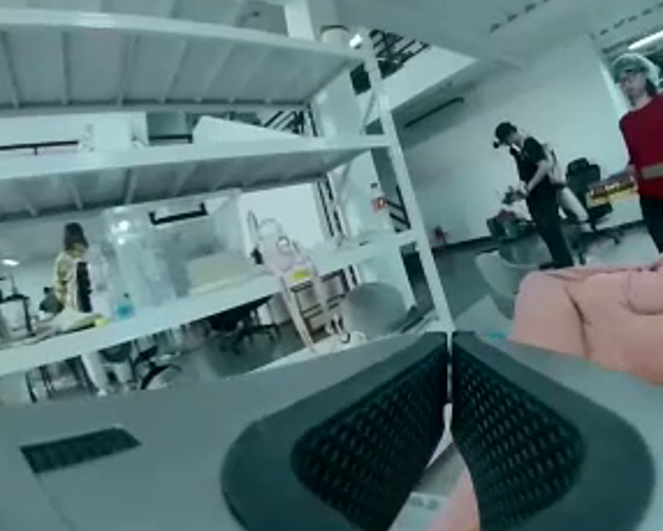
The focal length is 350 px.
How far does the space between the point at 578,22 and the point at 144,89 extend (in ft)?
15.78

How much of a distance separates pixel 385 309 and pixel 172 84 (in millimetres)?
1355

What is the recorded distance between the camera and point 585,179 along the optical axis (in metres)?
3.44

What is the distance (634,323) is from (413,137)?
5441mm

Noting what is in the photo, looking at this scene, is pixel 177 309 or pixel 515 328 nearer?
pixel 515 328

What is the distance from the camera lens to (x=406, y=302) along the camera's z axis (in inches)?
66.65

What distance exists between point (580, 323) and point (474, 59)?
4.05 m

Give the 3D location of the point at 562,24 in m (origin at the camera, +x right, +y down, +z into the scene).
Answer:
(2.807, -2.994, 3.043)

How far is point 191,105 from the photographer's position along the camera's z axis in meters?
1.65

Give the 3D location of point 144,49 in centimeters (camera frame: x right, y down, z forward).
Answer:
(-70.7, -68.7, 109.1)

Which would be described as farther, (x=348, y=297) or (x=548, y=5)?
(x=548, y=5)

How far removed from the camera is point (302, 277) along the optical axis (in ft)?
3.94

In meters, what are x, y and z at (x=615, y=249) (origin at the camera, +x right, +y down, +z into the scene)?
(3.151, 0.004, 3.172)

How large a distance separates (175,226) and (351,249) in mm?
597

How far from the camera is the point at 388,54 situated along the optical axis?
4473mm

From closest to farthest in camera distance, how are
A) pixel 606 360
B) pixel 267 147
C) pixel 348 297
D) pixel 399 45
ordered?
pixel 606 360
pixel 267 147
pixel 348 297
pixel 399 45

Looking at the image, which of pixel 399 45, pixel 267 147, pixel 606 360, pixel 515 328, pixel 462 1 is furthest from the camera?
pixel 399 45

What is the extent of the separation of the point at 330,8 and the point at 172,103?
3.886 feet

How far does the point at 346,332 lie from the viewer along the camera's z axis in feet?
4.96

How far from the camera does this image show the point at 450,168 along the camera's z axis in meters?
5.12

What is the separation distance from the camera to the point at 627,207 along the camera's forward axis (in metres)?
3.35

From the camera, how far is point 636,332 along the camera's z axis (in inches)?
19.86

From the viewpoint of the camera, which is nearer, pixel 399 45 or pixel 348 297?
pixel 348 297
